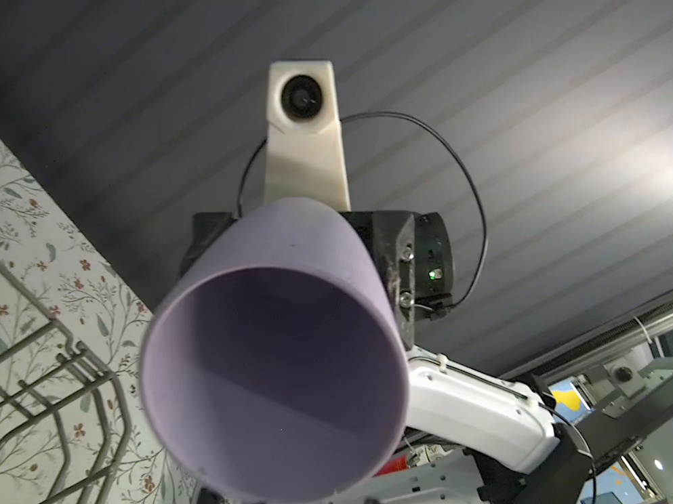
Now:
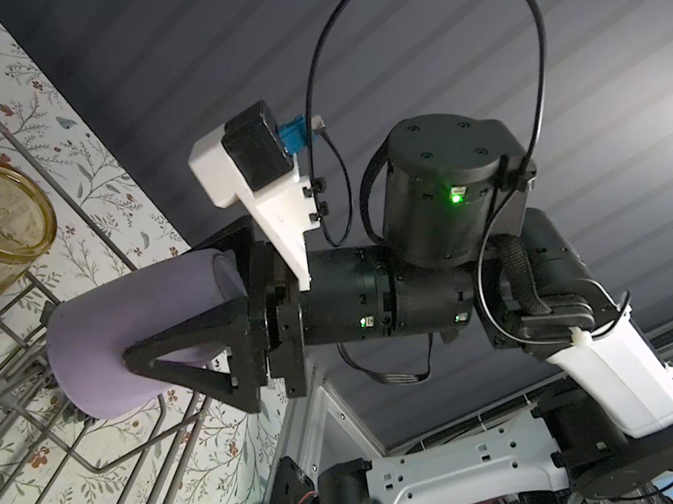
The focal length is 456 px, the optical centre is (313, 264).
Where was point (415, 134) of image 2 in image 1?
moved
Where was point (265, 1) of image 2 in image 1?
[195, 2]
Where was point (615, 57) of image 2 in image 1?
[535, 93]
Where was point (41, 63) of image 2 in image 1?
out of view
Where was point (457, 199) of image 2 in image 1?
moved
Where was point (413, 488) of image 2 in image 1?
out of view
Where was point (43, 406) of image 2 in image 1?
out of view
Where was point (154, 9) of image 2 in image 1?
out of view
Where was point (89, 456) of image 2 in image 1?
out of view
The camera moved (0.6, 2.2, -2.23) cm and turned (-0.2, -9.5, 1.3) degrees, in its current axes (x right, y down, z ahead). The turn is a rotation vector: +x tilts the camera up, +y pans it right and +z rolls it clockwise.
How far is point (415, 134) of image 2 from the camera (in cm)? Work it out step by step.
Match in image 1: it moved, so can't triangulate
Estimated depth ≈ 23.7 cm
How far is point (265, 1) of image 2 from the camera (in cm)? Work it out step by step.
Match in image 1: (195, 2)
Lens distortion: small, but non-square pixels can throw off triangulation
Estimated depth ≈ 59.0 cm
